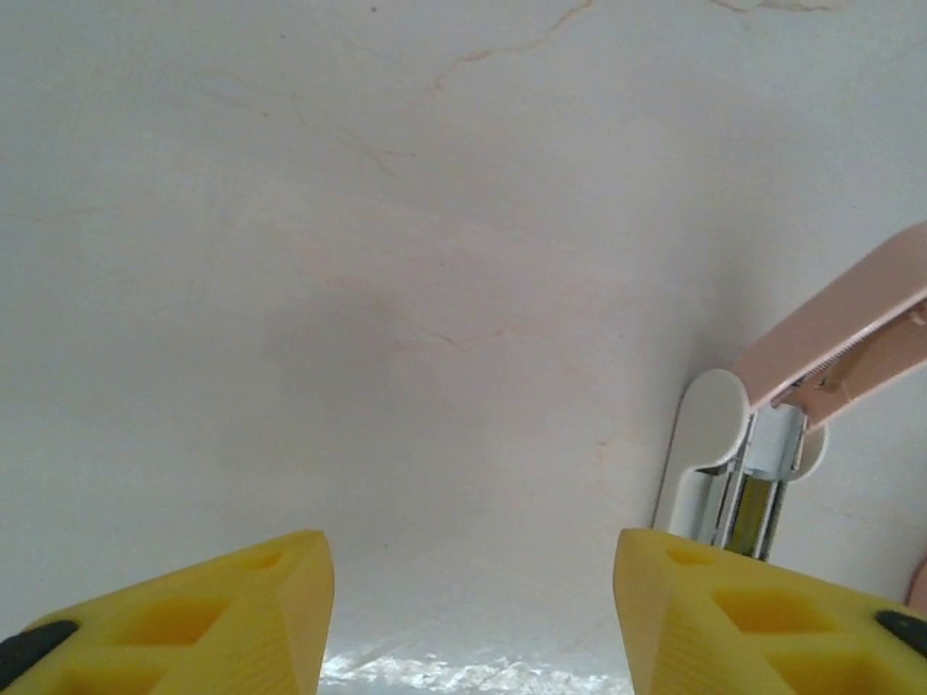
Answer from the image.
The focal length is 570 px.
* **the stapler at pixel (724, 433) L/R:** Right
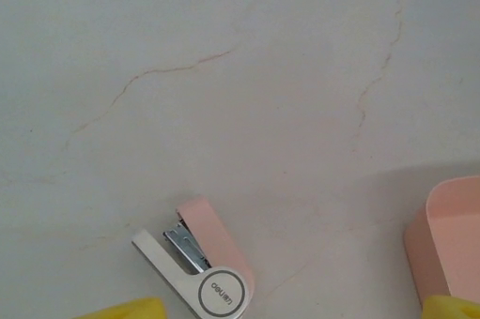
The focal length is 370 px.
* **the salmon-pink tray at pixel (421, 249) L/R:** Right
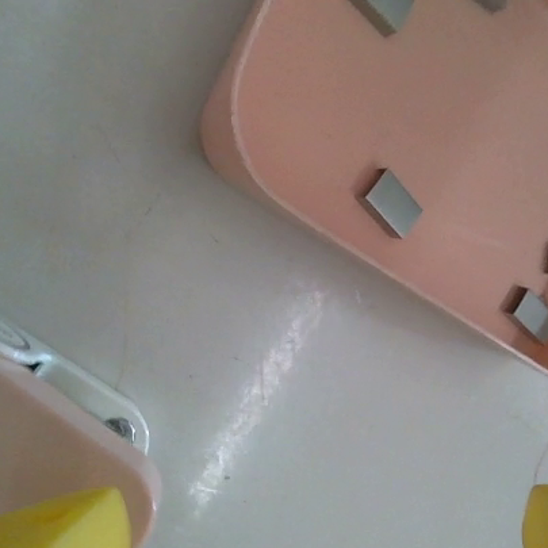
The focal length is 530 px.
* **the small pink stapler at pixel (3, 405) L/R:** Left
